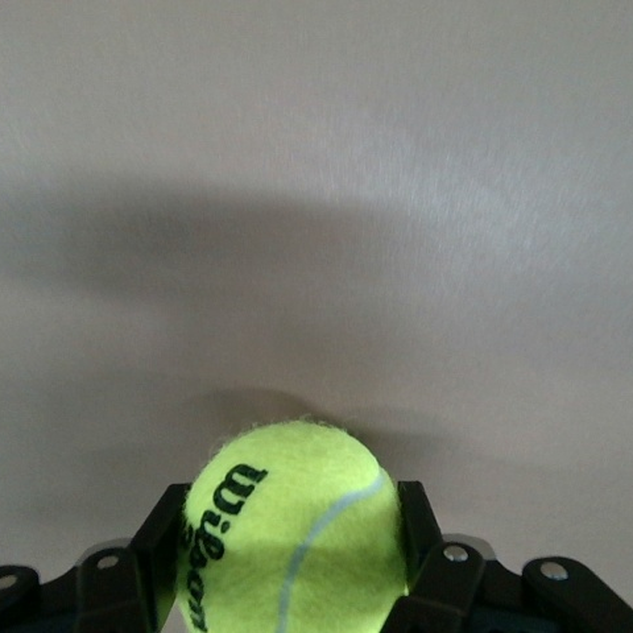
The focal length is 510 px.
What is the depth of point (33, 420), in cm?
17.1
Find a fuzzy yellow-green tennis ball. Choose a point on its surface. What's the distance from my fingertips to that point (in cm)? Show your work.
Where the fingertips would meet: pixel (295, 504), depth ≈ 16.4 cm
Fuzzy yellow-green tennis ball: pixel (292, 550), depth ≈ 11.3 cm
Ahead = object depth - fingertip depth = 11.3 - 16.4 = -5.1 cm
Right of the fingertips ≈ 0.3 cm
Down from the fingertips ≈ -0.8 cm
Straight-line distance = √(ahead² + right² + down²) = √((-5.1)² + 0.3² + (-0.8)²) = 5.2 cm
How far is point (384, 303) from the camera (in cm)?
16.3
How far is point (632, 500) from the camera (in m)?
0.177
